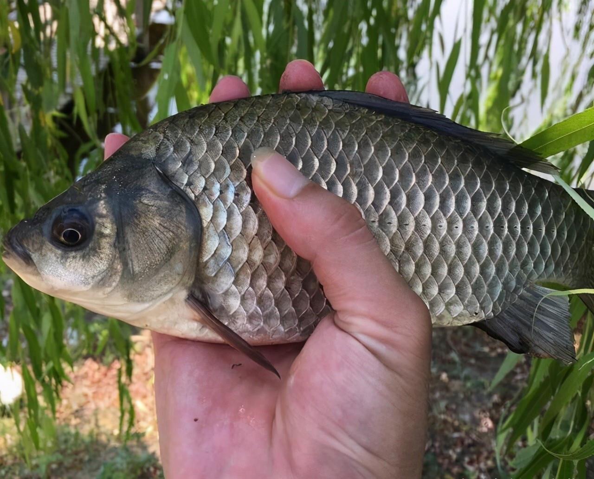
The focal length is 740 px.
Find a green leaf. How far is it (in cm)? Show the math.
Location: (448, 73)
Edges: (441, 110), (458, 38)
Size in the image = sqrt((458 - 441)**2 + (110 - 38)**2) = 74 px
Real size ~ 4.8 cm
Distance from the camera = focal length * real size / size in the image = 740 * 4.8 / 74 = 48.0 cm
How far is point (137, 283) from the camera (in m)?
0.374
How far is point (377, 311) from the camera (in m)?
0.363
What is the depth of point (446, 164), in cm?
40.5
